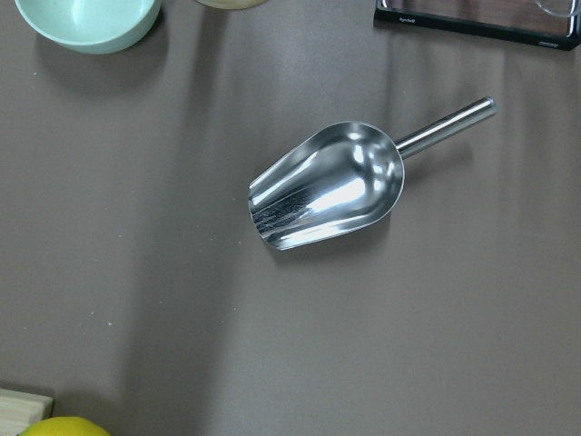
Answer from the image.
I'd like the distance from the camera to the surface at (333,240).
40.8 cm
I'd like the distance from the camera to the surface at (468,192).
41.5 cm
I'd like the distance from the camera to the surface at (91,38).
42.0 cm
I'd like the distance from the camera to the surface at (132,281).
40.0 cm
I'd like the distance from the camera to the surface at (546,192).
41.6 cm
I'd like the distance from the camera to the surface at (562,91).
42.9 cm
